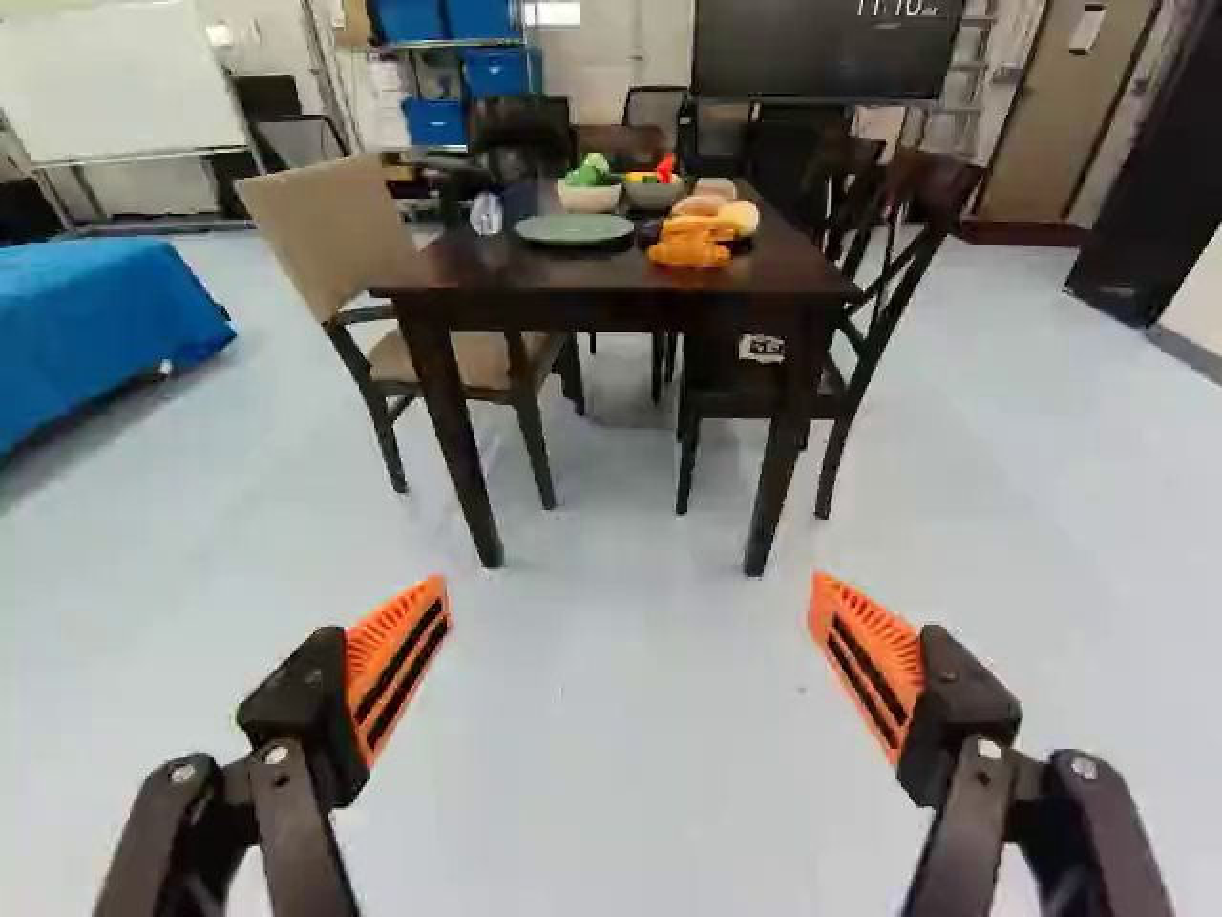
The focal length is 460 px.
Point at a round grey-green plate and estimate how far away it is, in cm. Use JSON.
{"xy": [558, 228], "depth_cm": 93.8}
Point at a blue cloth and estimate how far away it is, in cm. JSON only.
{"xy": [146, 319], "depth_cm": 179.6}
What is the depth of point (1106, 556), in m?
1.202
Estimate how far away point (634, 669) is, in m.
0.970
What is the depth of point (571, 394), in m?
1.708
